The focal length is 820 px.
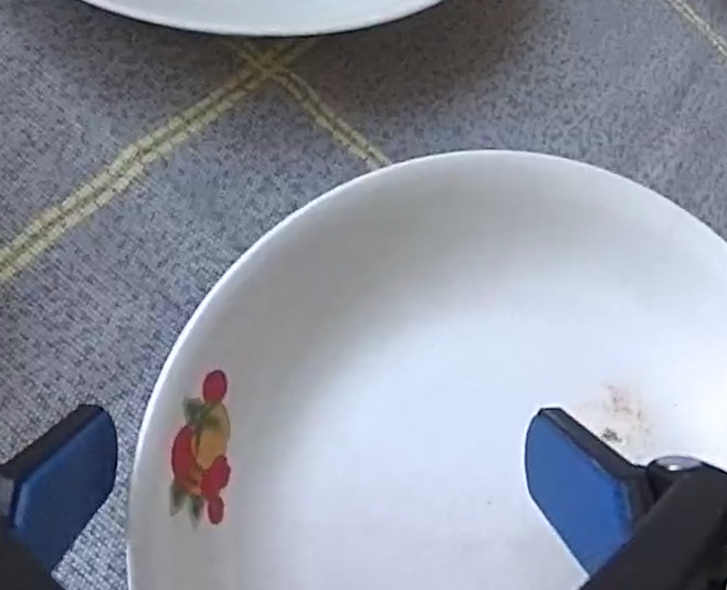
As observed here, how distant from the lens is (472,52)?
0.247 m

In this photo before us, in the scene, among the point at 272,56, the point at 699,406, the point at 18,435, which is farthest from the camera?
the point at 272,56

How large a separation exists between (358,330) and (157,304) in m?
0.050

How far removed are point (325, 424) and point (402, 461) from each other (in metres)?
0.019

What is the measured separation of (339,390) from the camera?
180mm

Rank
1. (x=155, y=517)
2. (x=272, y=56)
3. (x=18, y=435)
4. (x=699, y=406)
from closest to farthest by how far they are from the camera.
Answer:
(x=155, y=517), (x=18, y=435), (x=699, y=406), (x=272, y=56)

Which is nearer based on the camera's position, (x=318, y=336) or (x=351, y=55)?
(x=318, y=336)

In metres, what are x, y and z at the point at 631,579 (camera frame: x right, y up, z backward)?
(0.027, -0.029, -0.075)

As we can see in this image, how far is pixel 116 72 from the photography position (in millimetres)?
211

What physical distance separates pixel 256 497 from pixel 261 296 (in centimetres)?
4.3

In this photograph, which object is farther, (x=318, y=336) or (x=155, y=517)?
(x=318, y=336)

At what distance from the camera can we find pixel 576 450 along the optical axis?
127mm

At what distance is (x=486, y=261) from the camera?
18.7 centimetres

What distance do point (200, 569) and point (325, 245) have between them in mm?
71

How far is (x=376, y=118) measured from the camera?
0.228m

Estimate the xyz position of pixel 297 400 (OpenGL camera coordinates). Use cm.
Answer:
(-1.4, -2.3, -17.7)

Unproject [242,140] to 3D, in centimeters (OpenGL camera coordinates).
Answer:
(-3.2, 4.1, -21.4)

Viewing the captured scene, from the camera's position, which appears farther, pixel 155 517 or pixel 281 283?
pixel 281 283

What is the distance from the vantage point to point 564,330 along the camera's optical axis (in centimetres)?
19.3

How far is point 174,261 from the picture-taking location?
0.649 feet

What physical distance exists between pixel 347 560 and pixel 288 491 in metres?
0.020

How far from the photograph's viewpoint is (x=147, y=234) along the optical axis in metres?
0.198
